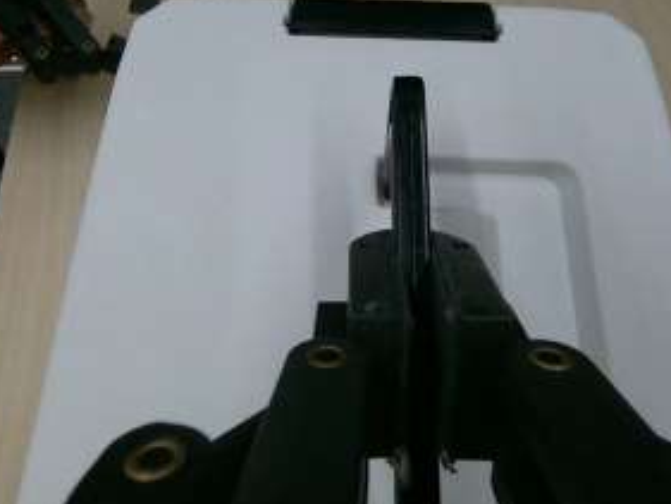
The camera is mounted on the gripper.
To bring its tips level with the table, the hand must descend 200 millimeters.
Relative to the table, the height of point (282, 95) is 174 millimeters.
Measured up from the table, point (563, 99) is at 173 millimeters.
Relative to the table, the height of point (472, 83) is 174 millimeters.
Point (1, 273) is 0 millimeters above the table.
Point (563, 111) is 173 millimeters above the table.
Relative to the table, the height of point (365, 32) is 174 millimeters.
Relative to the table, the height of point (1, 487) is 0 millimeters.
